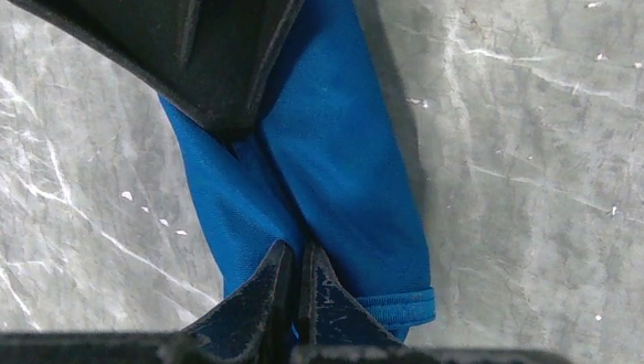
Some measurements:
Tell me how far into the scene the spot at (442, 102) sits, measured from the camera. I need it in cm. Around 14.4 cm
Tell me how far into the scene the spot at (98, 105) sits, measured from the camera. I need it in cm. Around 19.7 cm
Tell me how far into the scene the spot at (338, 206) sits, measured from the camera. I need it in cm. Around 14.4 cm
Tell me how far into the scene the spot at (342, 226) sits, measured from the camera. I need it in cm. Around 14.4 cm
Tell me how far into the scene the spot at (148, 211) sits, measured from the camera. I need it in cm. Around 19.6 cm
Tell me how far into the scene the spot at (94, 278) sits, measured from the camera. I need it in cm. Around 21.5 cm
